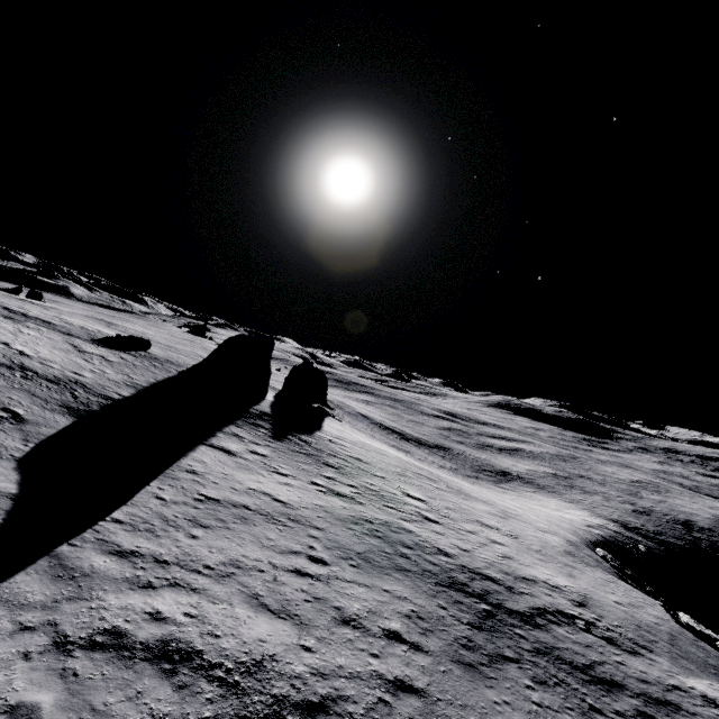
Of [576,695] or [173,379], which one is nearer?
[576,695]

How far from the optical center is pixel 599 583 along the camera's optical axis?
18391 millimetres

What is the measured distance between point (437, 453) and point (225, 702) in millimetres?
71400

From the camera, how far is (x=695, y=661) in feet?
46.2

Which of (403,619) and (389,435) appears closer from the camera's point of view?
(403,619)

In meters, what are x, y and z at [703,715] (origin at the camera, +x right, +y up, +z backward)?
(10.32, -10.66, -10.77)

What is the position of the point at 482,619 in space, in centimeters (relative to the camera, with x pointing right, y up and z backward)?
(407, -860, -1188)

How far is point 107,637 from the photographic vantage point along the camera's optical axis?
23.9 ft

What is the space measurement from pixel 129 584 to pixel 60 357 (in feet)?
69.9

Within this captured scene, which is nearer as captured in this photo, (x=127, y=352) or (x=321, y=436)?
(x=321, y=436)

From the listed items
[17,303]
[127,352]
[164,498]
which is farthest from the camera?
[17,303]

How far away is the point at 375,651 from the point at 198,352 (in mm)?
50454

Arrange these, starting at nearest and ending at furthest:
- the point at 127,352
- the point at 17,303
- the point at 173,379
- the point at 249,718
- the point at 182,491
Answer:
the point at 249,718 → the point at 182,491 → the point at 173,379 → the point at 127,352 → the point at 17,303

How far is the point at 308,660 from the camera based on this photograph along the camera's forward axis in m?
8.19

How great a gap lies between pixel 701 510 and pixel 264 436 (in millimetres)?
100082

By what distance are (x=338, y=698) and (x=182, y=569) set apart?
16.9 feet

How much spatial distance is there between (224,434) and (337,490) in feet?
26.6

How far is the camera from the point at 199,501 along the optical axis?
13430mm

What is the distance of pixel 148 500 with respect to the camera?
12.5 metres

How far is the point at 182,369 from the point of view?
3519cm

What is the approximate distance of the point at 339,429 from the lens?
39875mm

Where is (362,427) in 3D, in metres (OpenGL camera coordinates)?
(0.49, -11.78, -62.28)

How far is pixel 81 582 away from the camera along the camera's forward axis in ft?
27.4
